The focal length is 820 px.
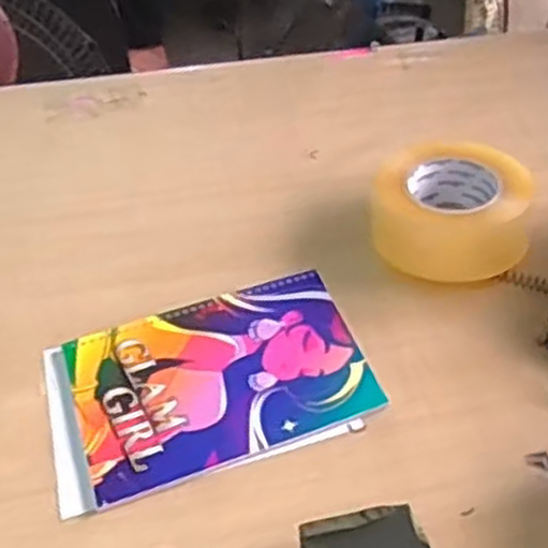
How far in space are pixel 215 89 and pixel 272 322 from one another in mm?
340

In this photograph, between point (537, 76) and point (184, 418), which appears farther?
point (537, 76)

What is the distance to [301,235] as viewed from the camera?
70.4 cm

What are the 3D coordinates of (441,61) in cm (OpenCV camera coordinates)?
(19.1, -24.2, 91.8)

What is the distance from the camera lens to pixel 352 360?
603mm

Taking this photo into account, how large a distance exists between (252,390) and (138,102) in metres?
0.414

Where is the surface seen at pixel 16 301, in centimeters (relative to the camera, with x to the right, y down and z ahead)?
(-20.3, 2.3, 70.7)

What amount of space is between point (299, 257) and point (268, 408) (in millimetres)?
152

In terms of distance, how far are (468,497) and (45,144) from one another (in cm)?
56.1

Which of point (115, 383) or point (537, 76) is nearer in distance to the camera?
point (115, 383)

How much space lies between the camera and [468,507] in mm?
508

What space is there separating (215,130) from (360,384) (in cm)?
35.2

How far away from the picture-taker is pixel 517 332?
0.608 meters

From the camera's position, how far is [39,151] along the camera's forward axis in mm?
857

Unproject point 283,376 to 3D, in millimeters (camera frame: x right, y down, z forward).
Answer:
(9, 74, 599)

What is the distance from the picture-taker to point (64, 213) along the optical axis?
786 mm

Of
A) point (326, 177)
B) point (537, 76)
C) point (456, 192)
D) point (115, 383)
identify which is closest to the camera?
point (115, 383)

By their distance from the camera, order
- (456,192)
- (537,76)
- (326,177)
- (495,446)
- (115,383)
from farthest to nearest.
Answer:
(537,76), (326,177), (456,192), (115,383), (495,446)

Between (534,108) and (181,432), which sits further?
(534,108)

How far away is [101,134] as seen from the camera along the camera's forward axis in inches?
33.95

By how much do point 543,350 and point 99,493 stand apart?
322 millimetres

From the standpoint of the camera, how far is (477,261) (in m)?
0.625

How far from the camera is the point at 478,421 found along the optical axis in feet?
1.808
